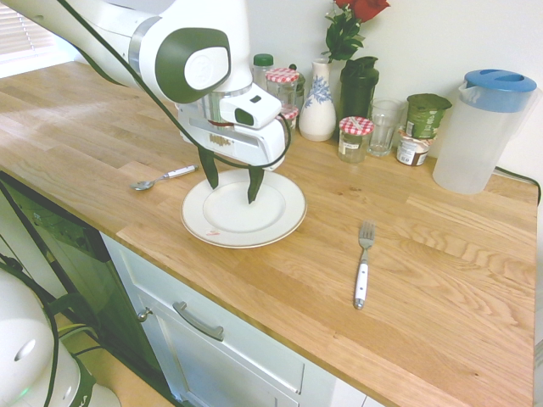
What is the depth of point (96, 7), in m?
0.38
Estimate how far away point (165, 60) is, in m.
0.35
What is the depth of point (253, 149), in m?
0.52
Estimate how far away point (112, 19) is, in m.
0.39
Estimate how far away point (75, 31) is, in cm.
37.3
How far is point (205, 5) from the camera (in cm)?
37.9
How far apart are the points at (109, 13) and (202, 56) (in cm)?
12.8
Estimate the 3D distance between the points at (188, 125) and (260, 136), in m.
0.15
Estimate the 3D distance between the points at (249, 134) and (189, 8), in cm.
18.3
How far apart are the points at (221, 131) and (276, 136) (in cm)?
9.9
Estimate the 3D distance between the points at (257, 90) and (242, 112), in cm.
5.6
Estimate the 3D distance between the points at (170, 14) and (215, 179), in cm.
31.5
